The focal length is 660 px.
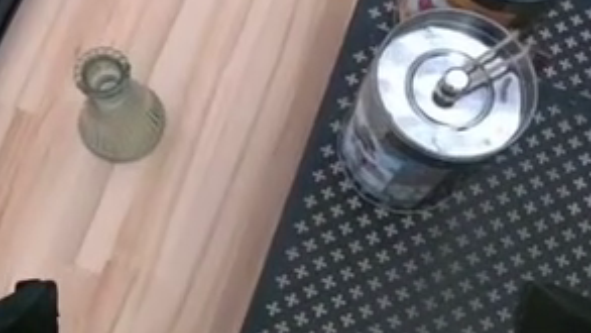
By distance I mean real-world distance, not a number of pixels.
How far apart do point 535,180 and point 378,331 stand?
130 millimetres

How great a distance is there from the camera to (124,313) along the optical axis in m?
0.475

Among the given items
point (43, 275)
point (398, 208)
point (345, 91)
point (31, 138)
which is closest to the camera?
point (398, 208)

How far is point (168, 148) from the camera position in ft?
1.708

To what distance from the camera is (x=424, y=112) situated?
0.304 m

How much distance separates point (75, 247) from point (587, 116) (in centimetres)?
36.4

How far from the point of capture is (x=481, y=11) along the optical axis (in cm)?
33.6

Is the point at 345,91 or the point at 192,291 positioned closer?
the point at 345,91

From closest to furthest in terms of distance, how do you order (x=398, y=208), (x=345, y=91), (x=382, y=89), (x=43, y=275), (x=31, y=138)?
(x=382, y=89), (x=398, y=208), (x=345, y=91), (x=43, y=275), (x=31, y=138)

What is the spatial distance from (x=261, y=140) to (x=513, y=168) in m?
0.207

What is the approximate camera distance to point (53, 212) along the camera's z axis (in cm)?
49.4

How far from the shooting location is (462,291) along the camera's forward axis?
366 mm

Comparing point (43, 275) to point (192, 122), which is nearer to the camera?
point (43, 275)

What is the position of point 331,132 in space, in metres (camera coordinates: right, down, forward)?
(0.020, -0.020, 0.389)

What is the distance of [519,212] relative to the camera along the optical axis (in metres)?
0.385

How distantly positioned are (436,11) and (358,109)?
0.058m

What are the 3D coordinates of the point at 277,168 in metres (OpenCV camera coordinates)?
(-0.016, 0.002, 0.524)

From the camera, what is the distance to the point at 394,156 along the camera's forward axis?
1.033 ft

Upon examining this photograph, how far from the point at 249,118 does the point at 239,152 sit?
3.1 centimetres

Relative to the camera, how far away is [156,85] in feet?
1.761

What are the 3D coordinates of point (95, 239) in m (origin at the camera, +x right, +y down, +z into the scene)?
(-0.155, 0.056, 0.491)

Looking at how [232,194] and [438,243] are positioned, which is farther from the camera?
[232,194]

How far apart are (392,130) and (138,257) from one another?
26.3cm
